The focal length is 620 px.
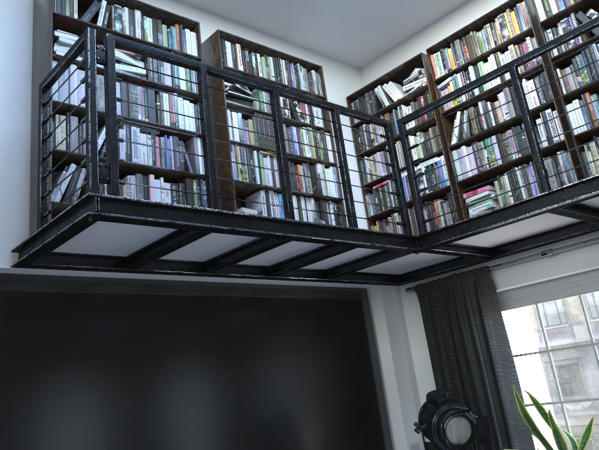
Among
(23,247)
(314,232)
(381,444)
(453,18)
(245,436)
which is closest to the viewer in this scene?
(23,247)

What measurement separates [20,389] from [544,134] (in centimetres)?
354

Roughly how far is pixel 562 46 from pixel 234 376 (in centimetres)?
309

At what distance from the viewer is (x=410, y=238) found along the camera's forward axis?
404cm

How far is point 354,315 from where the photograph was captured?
16.4 feet

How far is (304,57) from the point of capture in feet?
17.6

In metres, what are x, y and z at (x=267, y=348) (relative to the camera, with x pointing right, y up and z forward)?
(-0.22, -0.85, 4.33)

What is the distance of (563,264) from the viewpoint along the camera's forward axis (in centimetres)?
430

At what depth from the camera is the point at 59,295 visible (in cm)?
344

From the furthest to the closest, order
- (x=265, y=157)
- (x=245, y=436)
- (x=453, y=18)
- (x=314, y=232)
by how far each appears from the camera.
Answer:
(x=453, y=18) > (x=265, y=157) > (x=245, y=436) > (x=314, y=232)

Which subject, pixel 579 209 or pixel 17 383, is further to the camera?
pixel 579 209

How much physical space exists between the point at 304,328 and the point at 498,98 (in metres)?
2.19

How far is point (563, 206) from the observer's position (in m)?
3.40

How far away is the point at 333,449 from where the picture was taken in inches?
176

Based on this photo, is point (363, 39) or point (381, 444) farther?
point (363, 39)

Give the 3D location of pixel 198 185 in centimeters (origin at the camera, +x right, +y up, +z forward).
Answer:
(-63, 25, 383)

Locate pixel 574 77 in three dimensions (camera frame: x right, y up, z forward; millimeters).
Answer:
(1805, 968, 4068)

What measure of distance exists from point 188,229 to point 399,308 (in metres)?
2.75

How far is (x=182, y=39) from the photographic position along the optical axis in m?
4.09

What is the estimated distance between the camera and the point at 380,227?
204 inches

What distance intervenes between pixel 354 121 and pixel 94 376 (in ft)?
10.4

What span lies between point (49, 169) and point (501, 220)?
2.53 m

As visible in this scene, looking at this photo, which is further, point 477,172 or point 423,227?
point 477,172
